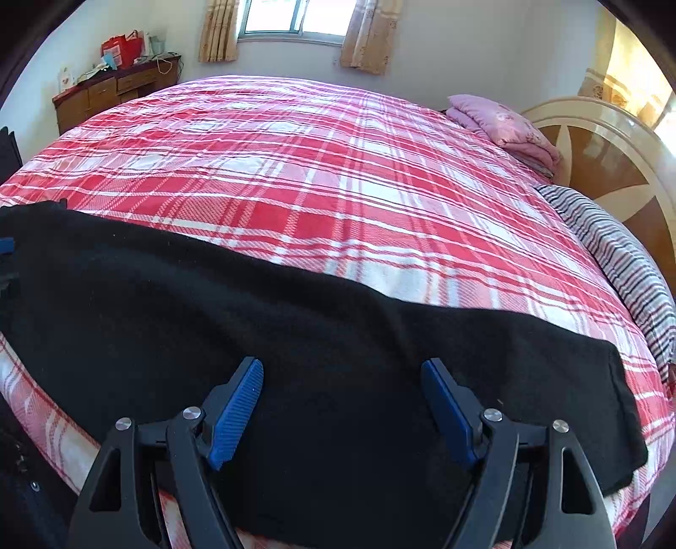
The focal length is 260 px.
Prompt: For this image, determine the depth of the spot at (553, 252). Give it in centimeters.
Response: Its depth is about 30.3 cm.

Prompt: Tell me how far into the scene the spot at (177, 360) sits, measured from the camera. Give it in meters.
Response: Estimated at 0.109 m.

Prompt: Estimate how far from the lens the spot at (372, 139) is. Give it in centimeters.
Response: Close to 40.9 cm.

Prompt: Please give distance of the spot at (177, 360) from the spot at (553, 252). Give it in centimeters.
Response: Straight line: 46.9 cm.

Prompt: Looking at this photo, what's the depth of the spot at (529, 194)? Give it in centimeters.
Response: Depth: 47.4 cm.

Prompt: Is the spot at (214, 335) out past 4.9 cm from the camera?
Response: Yes

